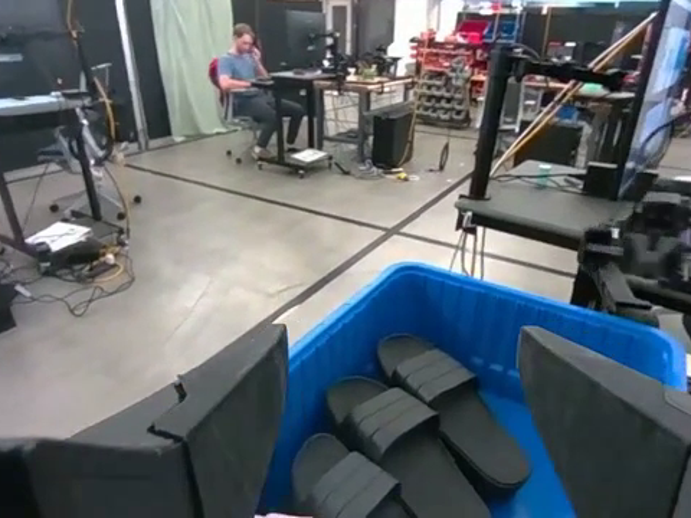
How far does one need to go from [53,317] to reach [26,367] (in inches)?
16.62

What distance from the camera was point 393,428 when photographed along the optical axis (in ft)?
1.84

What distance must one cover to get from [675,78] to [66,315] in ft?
9.38

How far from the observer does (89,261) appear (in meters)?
3.07

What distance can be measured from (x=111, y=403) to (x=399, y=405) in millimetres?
1798

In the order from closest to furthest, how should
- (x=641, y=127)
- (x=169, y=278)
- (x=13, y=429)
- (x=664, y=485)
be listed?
(x=664, y=485), (x=641, y=127), (x=13, y=429), (x=169, y=278)

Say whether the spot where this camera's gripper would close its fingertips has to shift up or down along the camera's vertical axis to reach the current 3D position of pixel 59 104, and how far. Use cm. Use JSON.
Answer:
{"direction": "up", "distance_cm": 90.4}

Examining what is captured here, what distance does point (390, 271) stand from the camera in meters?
0.79

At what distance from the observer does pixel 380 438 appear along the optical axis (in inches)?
21.68

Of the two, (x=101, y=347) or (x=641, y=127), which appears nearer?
(x=641, y=127)

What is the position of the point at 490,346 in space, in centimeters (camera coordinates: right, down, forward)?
(24.2, 14.6, 77.0)

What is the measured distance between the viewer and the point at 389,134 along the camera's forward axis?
181.47 inches

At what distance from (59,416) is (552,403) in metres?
2.29

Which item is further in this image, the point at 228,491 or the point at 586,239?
the point at 586,239

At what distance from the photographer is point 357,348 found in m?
0.71

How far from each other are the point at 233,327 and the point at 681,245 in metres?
2.15

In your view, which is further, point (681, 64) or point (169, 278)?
point (169, 278)

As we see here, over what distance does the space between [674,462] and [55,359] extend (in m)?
2.66

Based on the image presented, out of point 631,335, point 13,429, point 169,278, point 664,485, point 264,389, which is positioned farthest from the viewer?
point 169,278

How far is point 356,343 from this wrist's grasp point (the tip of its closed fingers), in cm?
59.9

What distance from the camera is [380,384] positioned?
2.147 feet

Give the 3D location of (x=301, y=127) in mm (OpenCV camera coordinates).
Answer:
(-464, -1403, 4995)

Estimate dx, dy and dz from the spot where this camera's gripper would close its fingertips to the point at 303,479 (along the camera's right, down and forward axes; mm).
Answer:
(-61, 227, 410)

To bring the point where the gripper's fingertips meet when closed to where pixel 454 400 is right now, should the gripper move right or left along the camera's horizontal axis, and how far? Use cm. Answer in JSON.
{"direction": "right", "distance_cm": 13.7}

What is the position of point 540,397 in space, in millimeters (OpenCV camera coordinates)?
(40, 28, 93)

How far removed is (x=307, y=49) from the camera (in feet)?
13.76

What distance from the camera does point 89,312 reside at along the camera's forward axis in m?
2.60
